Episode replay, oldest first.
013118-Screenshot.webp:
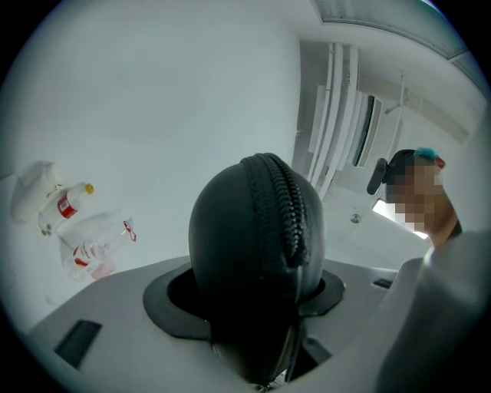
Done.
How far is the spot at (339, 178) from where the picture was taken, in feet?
5.9 ft.

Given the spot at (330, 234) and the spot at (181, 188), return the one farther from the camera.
The spot at (330, 234).

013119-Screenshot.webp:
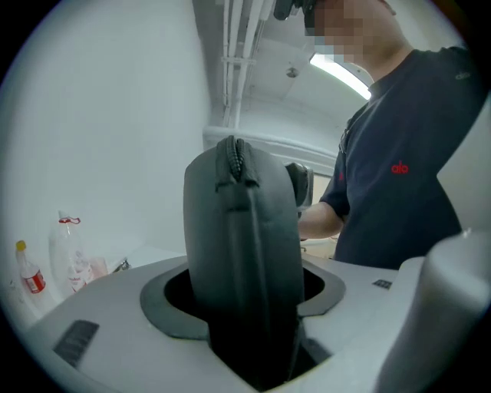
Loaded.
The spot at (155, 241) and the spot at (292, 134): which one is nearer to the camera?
The spot at (155, 241).

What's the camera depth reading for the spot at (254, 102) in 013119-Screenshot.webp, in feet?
6.9 ft.

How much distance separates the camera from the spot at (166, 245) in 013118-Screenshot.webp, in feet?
1.6 ft.

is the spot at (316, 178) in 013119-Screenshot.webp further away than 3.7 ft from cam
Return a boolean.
True

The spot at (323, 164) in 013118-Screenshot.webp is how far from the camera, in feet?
4.6 ft.

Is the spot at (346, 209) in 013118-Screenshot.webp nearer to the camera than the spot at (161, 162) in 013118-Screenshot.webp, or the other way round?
The spot at (161, 162) in 013118-Screenshot.webp.

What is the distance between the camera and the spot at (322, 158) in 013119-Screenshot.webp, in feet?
7.2 ft.

